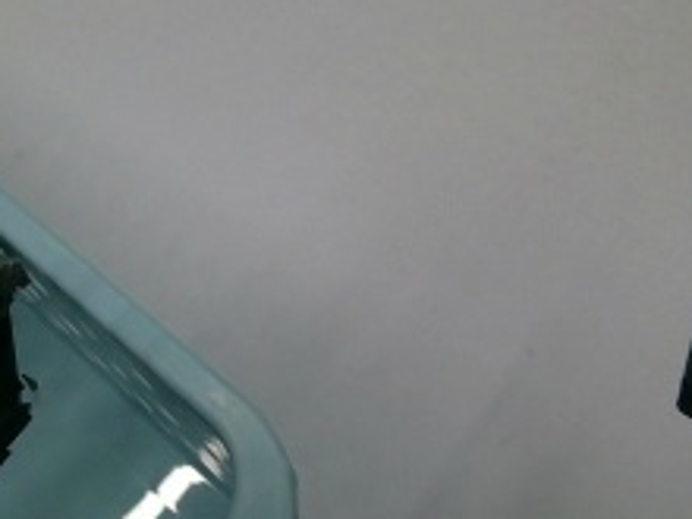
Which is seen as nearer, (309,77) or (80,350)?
(80,350)

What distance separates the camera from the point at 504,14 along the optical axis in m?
0.241

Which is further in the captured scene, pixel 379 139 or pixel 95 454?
pixel 379 139

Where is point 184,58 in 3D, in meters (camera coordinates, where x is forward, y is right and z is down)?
(0.249, -0.060, -0.074)

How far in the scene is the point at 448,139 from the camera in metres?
0.214

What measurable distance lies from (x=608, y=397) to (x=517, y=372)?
22 millimetres

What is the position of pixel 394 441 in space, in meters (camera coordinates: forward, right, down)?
(0.168, 0.012, 0.045)

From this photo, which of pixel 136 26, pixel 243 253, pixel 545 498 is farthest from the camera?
pixel 136 26

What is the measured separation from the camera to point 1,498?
169 millimetres

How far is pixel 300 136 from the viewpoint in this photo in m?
0.222

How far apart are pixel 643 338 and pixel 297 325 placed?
3.47 inches

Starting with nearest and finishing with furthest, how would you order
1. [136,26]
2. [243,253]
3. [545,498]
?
[545,498] → [243,253] → [136,26]

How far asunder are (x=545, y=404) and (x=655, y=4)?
0.147m

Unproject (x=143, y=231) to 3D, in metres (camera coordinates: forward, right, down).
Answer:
(0.210, -0.064, -0.009)

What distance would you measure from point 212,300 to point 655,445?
0.389 feet

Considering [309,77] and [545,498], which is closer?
[545,498]

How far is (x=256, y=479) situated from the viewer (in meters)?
0.081

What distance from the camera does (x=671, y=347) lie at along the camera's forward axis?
0.172 metres

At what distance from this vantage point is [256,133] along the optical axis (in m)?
0.225

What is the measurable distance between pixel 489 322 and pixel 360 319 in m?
0.034

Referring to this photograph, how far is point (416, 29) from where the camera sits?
0.793 ft

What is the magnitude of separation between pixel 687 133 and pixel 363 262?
0.102 meters

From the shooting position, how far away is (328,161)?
0.216 meters
